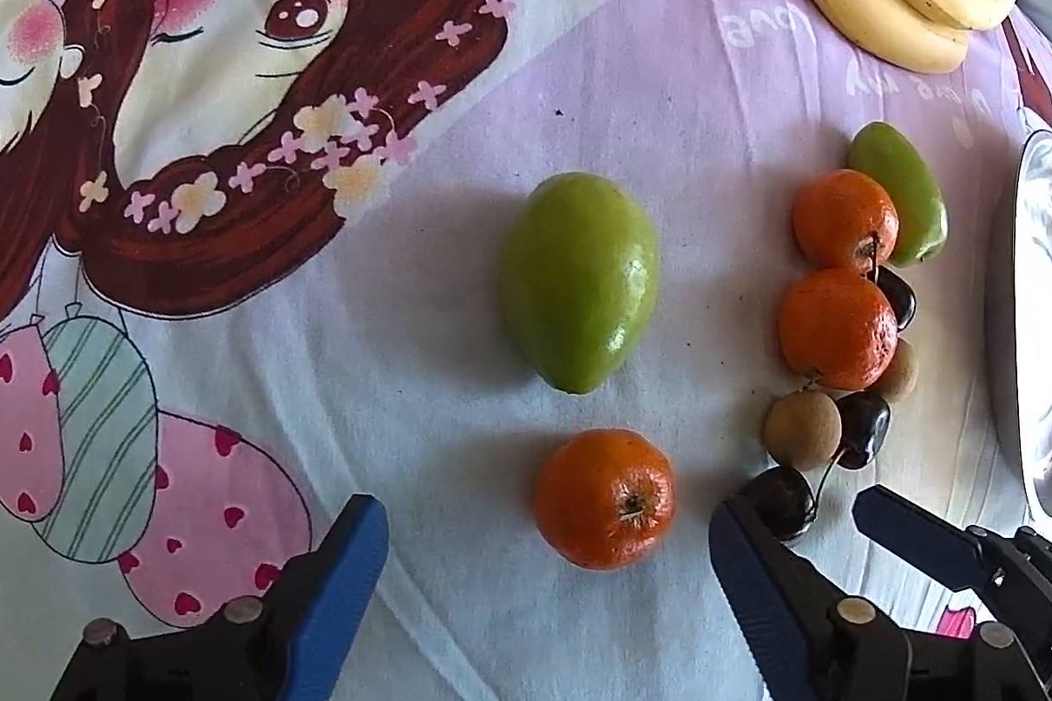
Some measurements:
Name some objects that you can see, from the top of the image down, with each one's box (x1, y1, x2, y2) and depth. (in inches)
- green mango: [846, 121, 948, 266]; 6.2 in
- green mango: [500, 173, 660, 394]; 4.7 in

